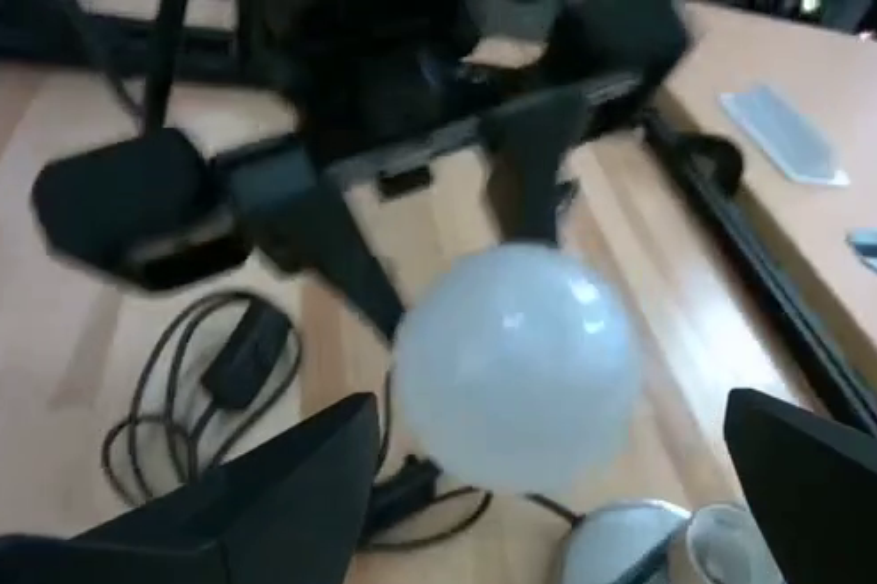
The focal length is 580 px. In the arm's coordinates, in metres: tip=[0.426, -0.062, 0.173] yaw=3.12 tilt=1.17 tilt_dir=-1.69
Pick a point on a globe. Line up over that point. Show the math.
Globe: pixel (515, 363)
Where the gripper would land: below the picture
Error right in the picture ≈ -0.008 m
Error up in the picture ≈ 0.018 m
Picture right, in the arm's axes = (cos(yaw), sin(yaw)) = (cos(3.12), sin(3.12)) = (-1.000, 0.022)
Picture up, in the arm's axes = (-sin(yaw), cos(yaw)) = (-0.022, -1.000)
Move = error right × picture right + error up × picture up = -0.008 × (-1.000, 0.022) + 0.018 × (-0.022, -1.000) = (0.008, -0.018) m
New position = tip + move = (0.426, -0.062) + (0.008, -0.018) = (0.434, -0.080) m
Distance to move = √(0.008² + (-0.018)²) = 0.01970 m
Lined up to begin with (within 0.02 m)? 0.01970 < 0.02, so yes
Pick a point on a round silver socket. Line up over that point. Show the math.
Round silver socket: pixel (657, 560)
Where the gripper would land: below the picture
Error right in the picture ≈ 0.078 m
Error up in the picture ≈ 0.034 m
Picture right, in the arm's axes = (cos(yaw), sin(yaw)) = (cos(3.12), sin(3.12)) = (-1.000, 0.022)
Picture up, in the arm's axes = (-sin(yaw), cos(yaw)) = (-0.022, -1.000)
Move = error right × picture right + error up × picture up = 0.078 × (-1.000, 0.022) + 0.034 × (-0.022, -1.000) = (-0.079, -0.032) m
New position = tip + move = (0.426, -0.062) + (-0.079, -0.032) = (0.347, -0.094) m
Distance to move = √((-0.079)² + (-0.032)²) = 0.085 m
Lined up to begin with (within 0.02 m)? 0.085 ≥ 0.02, so no
